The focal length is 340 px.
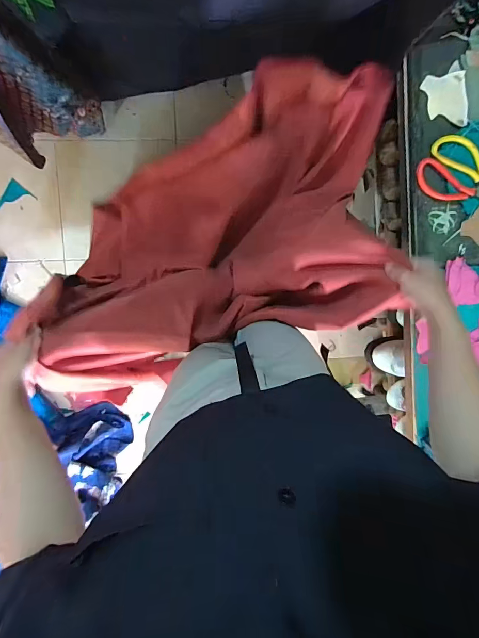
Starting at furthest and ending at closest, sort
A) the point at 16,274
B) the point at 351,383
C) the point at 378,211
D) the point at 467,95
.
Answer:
the point at 351,383 > the point at 16,274 > the point at 378,211 > the point at 467,95

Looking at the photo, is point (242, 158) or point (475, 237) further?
point (242, 158)

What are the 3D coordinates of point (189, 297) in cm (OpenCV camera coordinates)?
(-10.6, -4.8, 72.7)

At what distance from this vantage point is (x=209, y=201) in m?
0.796

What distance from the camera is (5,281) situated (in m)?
1.188

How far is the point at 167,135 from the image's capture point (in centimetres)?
116.1

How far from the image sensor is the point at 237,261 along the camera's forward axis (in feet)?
2.746

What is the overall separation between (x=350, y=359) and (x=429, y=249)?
0.761m

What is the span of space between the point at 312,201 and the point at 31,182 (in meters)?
0.961

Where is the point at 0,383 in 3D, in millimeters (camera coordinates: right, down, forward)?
(-305, 81, 447)

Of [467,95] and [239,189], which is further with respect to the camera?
[239,189]

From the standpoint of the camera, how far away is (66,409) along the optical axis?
4.299 feet

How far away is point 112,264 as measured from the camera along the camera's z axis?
1.033 metres

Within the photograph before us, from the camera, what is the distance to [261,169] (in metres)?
0.753

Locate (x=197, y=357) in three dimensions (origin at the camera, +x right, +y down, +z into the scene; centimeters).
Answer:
(-7.7, 6.8, 63.3)

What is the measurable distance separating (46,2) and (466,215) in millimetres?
728

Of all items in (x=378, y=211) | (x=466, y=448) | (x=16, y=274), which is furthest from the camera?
(x=16, y=274)

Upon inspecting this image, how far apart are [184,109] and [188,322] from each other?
848 millimetres

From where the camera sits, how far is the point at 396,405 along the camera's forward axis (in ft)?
2.951

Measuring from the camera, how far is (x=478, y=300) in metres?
0.662

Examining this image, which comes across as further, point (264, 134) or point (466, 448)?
point (264, 134)

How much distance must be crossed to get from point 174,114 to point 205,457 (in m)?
1.200

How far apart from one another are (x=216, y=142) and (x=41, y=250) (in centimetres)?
83.4
